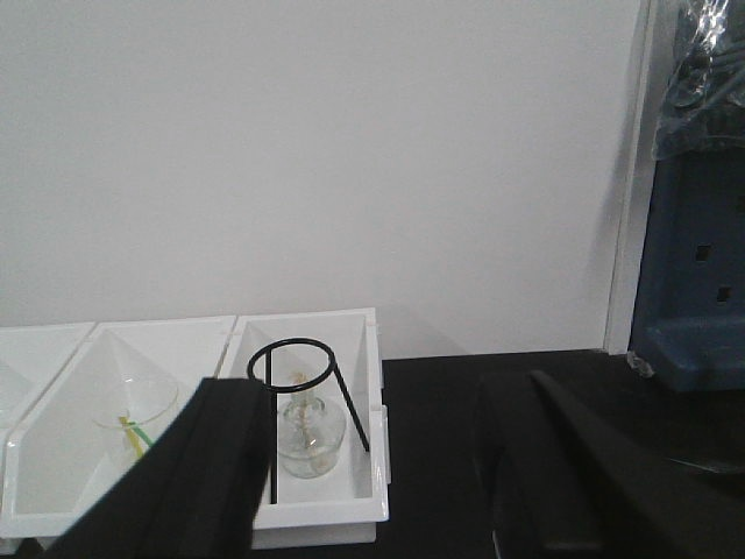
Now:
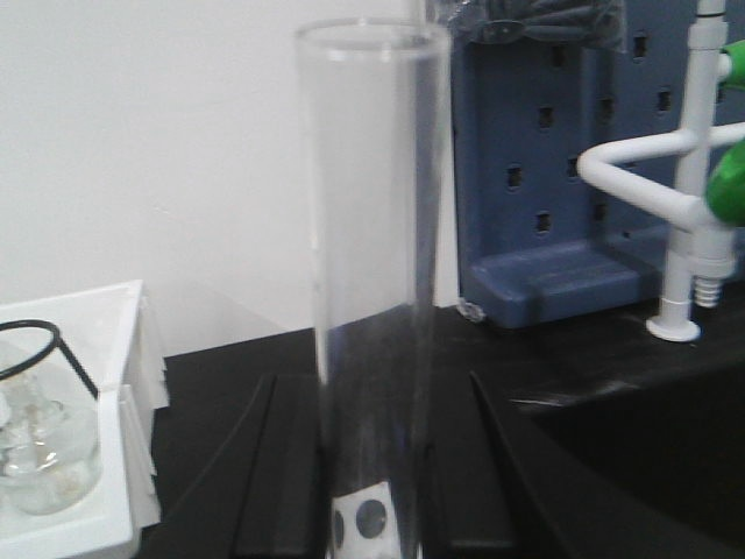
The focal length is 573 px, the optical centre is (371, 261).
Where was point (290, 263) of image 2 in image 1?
[482, 300]
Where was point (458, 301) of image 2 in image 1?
[627, 352]
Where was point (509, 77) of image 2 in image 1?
[714, 167]
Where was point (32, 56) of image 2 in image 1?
[316, 128]
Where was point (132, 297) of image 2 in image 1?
[372, 325]
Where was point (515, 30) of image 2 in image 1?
[729, 143]
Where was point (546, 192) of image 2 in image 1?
[732, 269]
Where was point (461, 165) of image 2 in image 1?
[653, 238]
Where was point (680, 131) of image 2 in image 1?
out of view
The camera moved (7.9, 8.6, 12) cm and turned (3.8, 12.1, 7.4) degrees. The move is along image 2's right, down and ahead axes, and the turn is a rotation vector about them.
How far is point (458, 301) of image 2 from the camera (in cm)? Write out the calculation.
Same point in image 1: (627, 352)
Lens distortion: small
Corrected for the turn = (627, 352) rotated by (-3.8, -12.1, -7.4) degrees = (506, 359)
Parallax in y = 359 − 301 = 58 px
Pixels from centre = 359 − 261 = 98 px
Depth = (focal length × move down − pixels from centre × move ahead) / parallax = (573 × 8.6 − 98 × 12) / 58 = (4927.8 − 1176) / 58 = 3751.8 / 58 = 64.7 cm
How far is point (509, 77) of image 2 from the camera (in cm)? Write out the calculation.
Same point in image 1: (714, 167)
Lens distortion: small
Corrected for the turn = (714, 167) rotated by (-3.8, -12.1, -7.4) degrees = (553, 181)
Parallax in y = 181 − 77 = 104 px
Pixels from centre = 181 − 261 = -80 px
Depth = (focal length × move down − pixels from centre × move ahead) / parallax = (573 × 8.6 − (-80) × 12) / 104 = (4927.8 − (-960)) / 104 = 5887.8 / 104 = 56.6 cm
